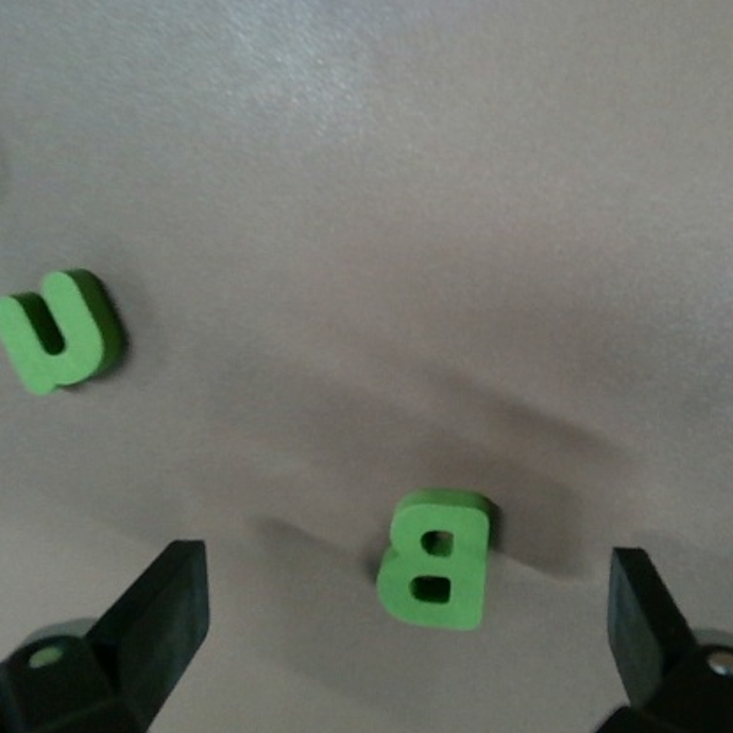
Find the distance between the chunky green letter located at (433, 569) and the camera.
(A) 0.045m
(B) 0.158m
(C) 0.084m
(D) 0.296m
=> (B)
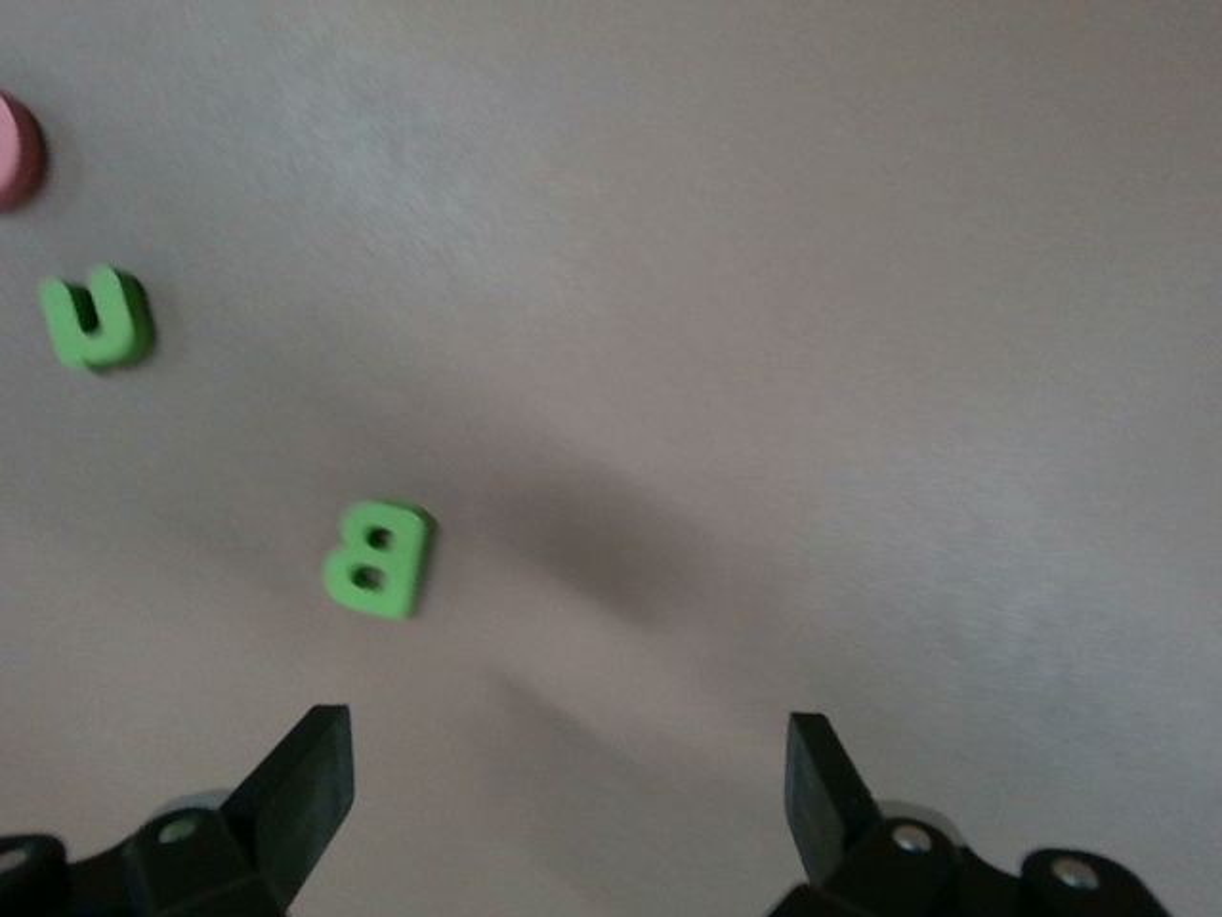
Find the distance between the chunky green letter located at (371, 574) and the camera.
(A) 0.665m
(B) 0.213m
(C) 0.377m
(D) 0.121m
=> (B)
